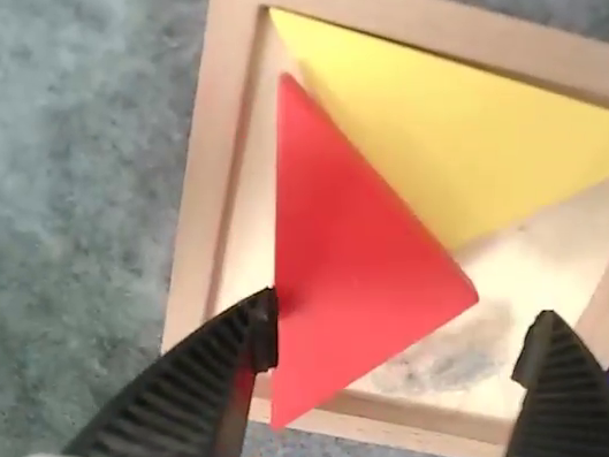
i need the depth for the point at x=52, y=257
~147 mm

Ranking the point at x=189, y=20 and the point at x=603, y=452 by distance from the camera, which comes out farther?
the point at x=189, y=20

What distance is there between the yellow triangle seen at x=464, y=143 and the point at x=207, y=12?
~61 mm

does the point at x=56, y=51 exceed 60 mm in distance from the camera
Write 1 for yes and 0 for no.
1

